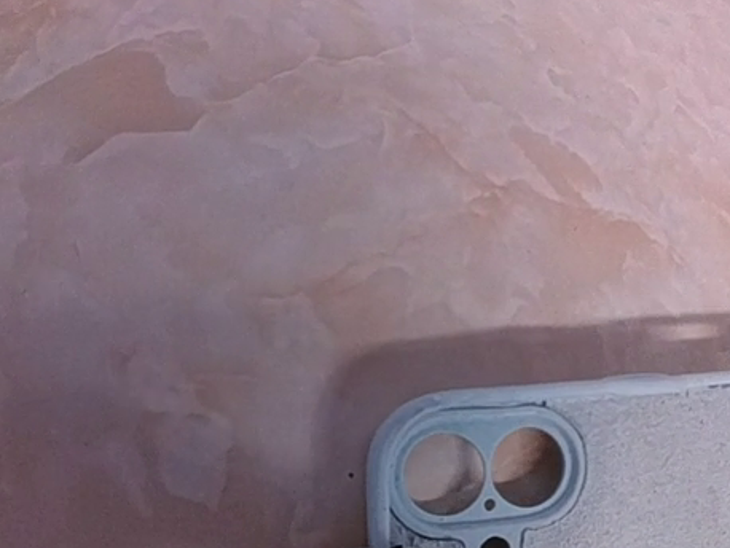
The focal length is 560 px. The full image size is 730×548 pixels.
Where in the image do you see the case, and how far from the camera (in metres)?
(657, 524), 0.107 metres

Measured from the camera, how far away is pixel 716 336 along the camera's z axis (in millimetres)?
140

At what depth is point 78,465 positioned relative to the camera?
0.292 feet

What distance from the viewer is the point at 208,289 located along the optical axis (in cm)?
10.6

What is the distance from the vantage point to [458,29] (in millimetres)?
149

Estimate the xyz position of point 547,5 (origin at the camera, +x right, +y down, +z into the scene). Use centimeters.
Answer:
(6.0, -8.9, 16.5)

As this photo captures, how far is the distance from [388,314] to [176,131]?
0.060 m

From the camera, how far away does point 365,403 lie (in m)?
0.107

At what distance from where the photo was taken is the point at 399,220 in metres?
0.123

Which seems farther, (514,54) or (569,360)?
(514,54)

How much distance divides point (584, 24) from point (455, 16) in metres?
0.052

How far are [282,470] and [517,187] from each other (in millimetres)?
86

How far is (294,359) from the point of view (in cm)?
10.7

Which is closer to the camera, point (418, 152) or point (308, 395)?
point (308, 395)

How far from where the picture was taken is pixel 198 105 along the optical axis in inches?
4.67

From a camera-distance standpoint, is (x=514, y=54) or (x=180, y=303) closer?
(x=180, y=303)

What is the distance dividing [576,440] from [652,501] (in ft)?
0.086

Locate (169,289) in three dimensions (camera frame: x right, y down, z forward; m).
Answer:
(-0.038, 0.003, 0.104)
